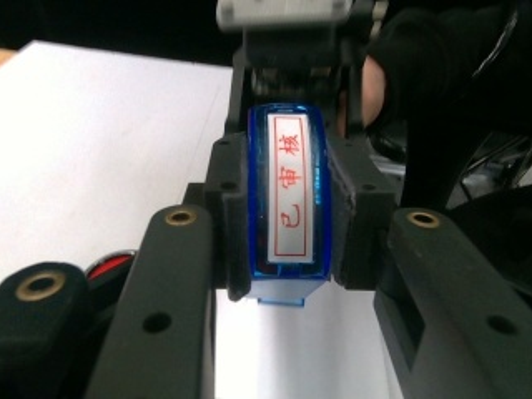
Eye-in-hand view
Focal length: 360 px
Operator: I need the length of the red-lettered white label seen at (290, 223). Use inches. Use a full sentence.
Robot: Measured along its longest side, the red-lettered white label seen at (290, 223) is about 1.7 in.
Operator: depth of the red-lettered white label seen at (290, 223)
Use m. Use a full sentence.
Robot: The red-lettered white label seen at (290, 223) lies at roughly 0.099 m from the camera.
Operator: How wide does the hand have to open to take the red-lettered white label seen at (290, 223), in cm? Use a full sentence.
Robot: For the red-lettered white label seen at (290, 223), the width is 1.2 cm.
